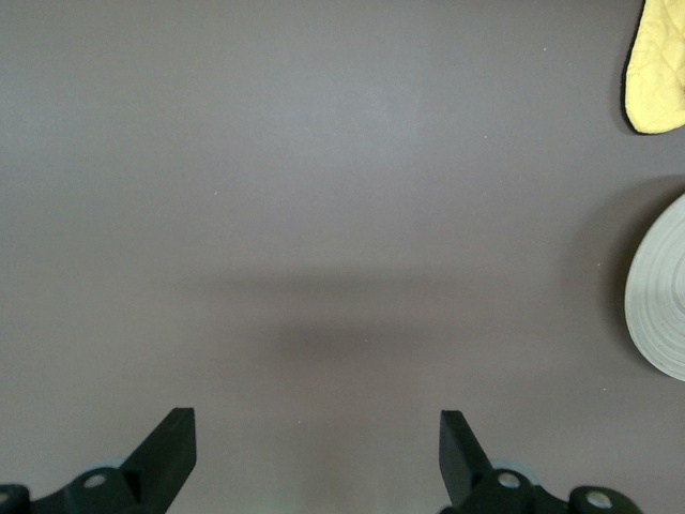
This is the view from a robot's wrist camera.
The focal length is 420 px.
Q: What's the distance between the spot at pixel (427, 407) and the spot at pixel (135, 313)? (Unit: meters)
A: Approximately 0.448 meters.
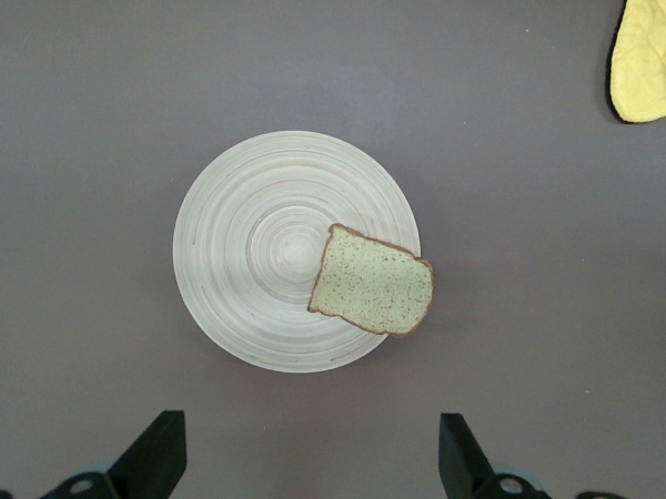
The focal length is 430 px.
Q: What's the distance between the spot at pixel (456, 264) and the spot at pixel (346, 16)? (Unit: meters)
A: Approximately 0.332 meters.
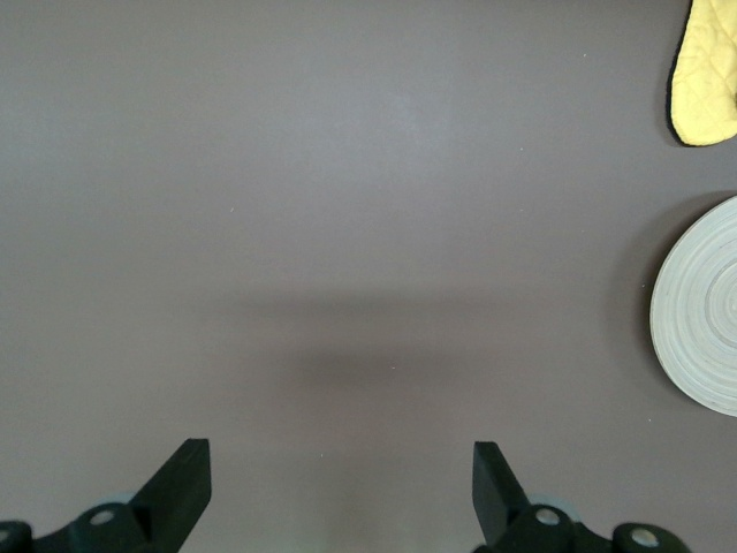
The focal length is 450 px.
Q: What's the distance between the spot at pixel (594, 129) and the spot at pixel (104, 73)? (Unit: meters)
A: Approximately 0.601 meters.
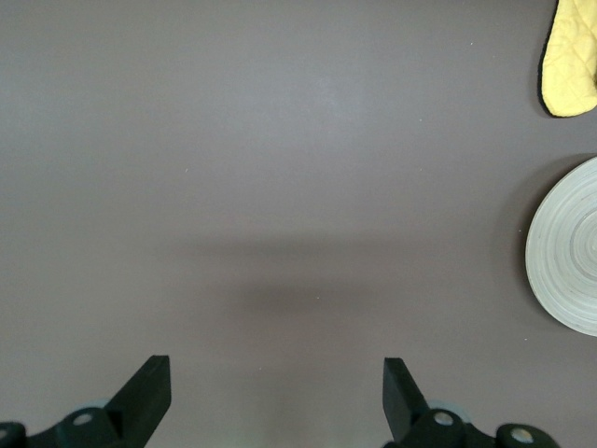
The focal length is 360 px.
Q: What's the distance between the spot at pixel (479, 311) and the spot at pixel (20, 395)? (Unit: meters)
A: Approximately 0.811 meters.
